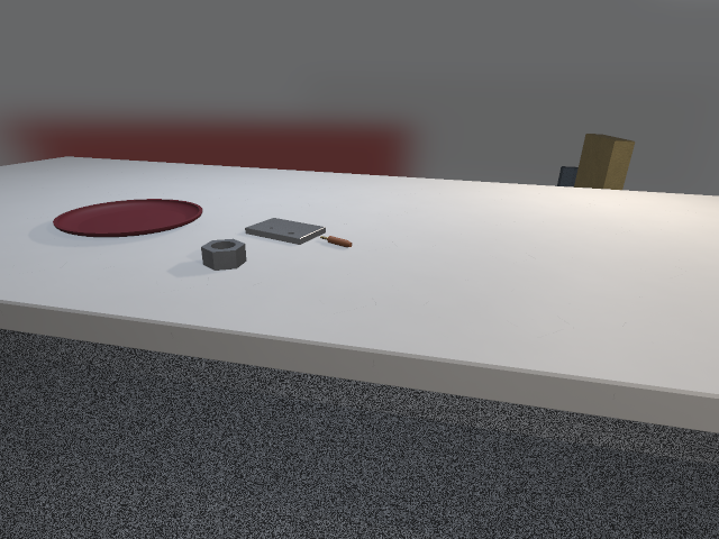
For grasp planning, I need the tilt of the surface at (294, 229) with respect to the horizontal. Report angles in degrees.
1 deg
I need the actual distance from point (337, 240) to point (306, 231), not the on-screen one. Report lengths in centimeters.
5.0 centimeters
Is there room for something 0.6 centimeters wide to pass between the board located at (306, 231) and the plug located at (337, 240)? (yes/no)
yes
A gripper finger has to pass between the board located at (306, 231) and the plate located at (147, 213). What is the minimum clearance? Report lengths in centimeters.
7.4 centimeters
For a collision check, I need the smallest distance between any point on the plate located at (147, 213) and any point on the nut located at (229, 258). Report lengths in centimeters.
10.3 centimeters
